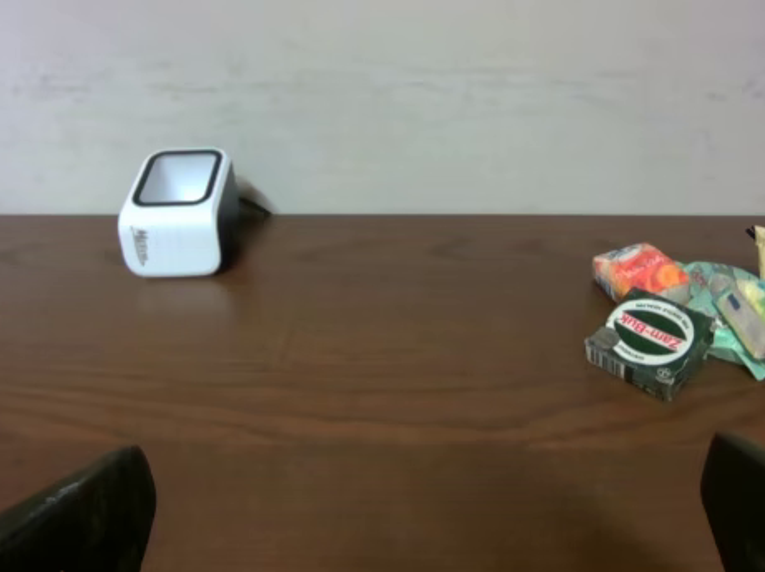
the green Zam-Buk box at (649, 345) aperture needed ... 6.5 centimetres
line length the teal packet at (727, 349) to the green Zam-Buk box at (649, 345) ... 7.1 centimetres
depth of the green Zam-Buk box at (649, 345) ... 35.7 centimetres
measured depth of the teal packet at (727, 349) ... 38.1 centimetres
